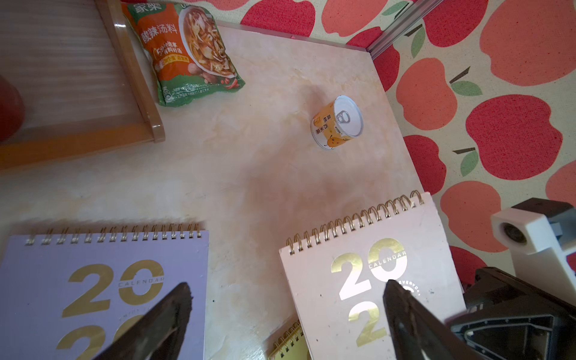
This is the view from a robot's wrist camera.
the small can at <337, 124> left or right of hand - Right.
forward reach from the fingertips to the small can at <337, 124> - 27 cm.
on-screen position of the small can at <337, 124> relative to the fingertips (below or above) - Above.
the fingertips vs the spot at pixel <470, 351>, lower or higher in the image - Higher.
